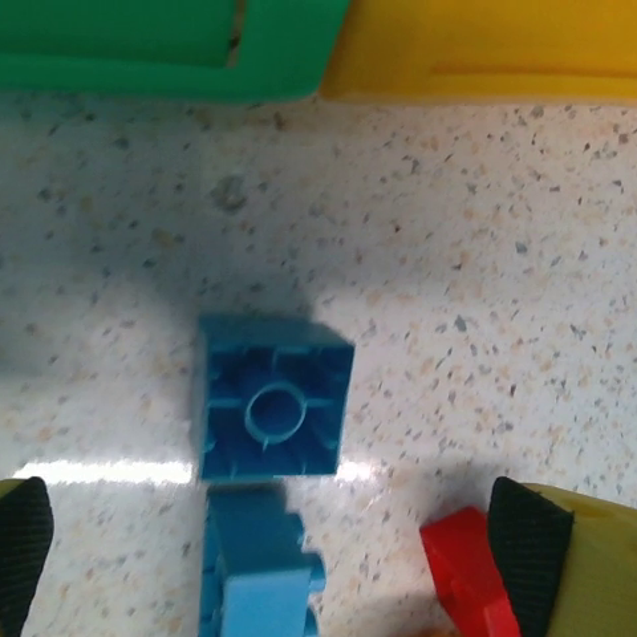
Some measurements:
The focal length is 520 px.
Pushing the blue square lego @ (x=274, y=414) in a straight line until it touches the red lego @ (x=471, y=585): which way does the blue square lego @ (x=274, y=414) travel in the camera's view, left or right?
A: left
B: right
B: right
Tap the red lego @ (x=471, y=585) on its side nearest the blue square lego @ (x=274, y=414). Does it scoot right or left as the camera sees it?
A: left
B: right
B: right
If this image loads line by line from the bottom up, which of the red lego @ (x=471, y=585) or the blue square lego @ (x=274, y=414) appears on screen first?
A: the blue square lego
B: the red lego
B: the red lego
